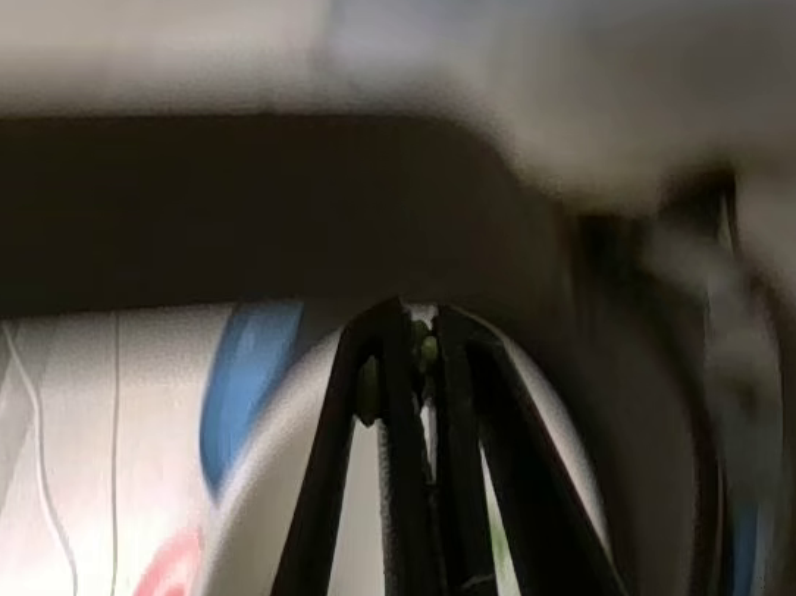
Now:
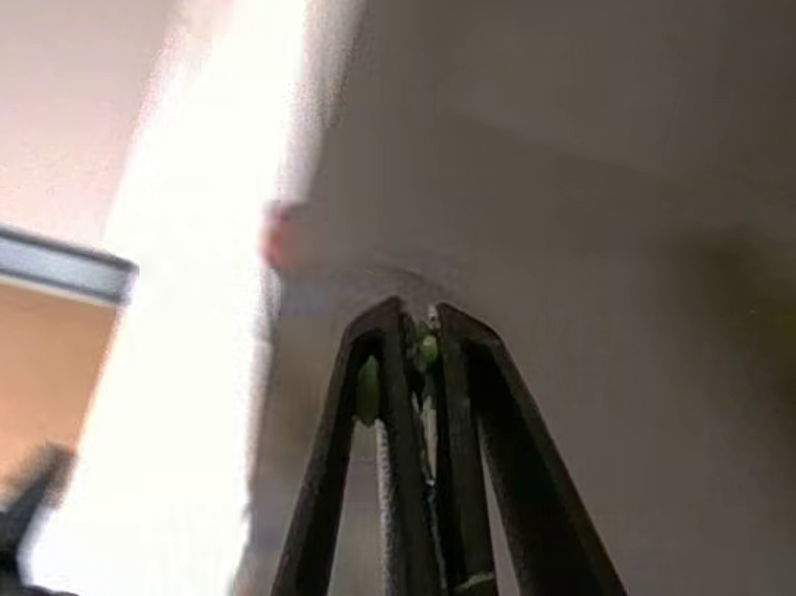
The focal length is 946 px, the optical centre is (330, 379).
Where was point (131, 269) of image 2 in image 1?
out of view
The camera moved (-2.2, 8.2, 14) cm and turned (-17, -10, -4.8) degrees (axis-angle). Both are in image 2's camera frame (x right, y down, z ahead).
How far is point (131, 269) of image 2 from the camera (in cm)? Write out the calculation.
Match in image 1: out of view, so can't triangulate
Depth ≈ 117.3 cm
